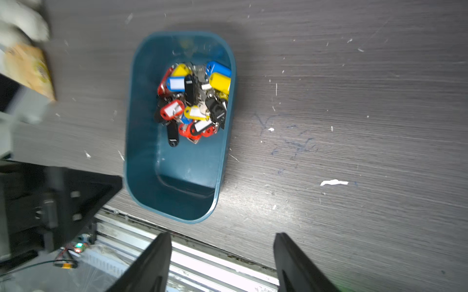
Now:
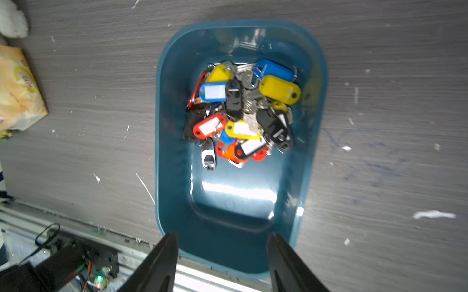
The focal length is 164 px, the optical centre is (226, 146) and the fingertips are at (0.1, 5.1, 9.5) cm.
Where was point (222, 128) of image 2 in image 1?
[182, 112]
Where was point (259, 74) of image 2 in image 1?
[208, 71]
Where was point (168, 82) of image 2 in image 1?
[141, 75]
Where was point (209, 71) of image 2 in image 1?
[174, 68]
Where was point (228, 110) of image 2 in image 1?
[186, 97]
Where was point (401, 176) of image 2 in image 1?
[309, 151]
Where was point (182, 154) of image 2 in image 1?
[152, 133]
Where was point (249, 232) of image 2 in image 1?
[200, 198]
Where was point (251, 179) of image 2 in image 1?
[203, 153]
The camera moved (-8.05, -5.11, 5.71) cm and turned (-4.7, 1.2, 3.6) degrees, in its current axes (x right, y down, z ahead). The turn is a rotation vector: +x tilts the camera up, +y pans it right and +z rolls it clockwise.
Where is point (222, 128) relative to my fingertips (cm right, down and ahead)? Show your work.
In image 1: (182, 112)
Lens distortion: small
Corrected for the turn = (182, 112) rotated by (4.7, -1.2, -3.6) degrees = (175, 100)
Shift in x = 175 - 222 = -47 px
Pixels from centre = 175 - 226 = -51 px
Depth = (focal length * move right - pixels from centre * move ahead) / shift = (164 * (-8.05) - (-51) * 5.71) / (-47) = (-1320.2 - (-291.21)) / (-47) = -1028.99 / (-47) = 21.9 cm
Right of the camera = (x - centre x) * depth / focal length = (222 - 226) * 21.9 / 164 = -0.5 cm
Down from the camera = (y - centre y) * depth / focal length = (128 - 146) * 21.9 / 164 = -2.4 cm
From the fingertips = (right, down, depth) - fingertips = (-0.5, -2.4, 21.9) - (0.1, 5.1, 9.5) = (-0.6, -7.5, 12.4) cm
Between the fingers? no
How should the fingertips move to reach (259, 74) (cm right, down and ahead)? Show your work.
In image 1: (208, 71)
Lens distortion: small
Corrected for the turn = (208, 71) rotated by (4.7, -1.2, -3.6) degrees = (198, 55)
Shift in x = 198 - 259 = -61 px
Pixels from centre = 198 - 226 = -28 px
Depth = (focal length * move right - pixels from centre * move ahead) / shift = (164 * (-8.05) - (-28) * 5.71) / (-61) = (-1320.2 - (-159.88)) / (-61) = -1160.32 / (-61) = 19.0 cm
Right of the camera: about 3.8 cm
Down from the camera: about -7.9 cm
From the fingertips = (right, down, depth) - fingertips = (3.8, -7.9, 19.0) - (0.1, 5.1, 9.5) = (3.7, -13.0, 9.5) cm
Between the fingers? no
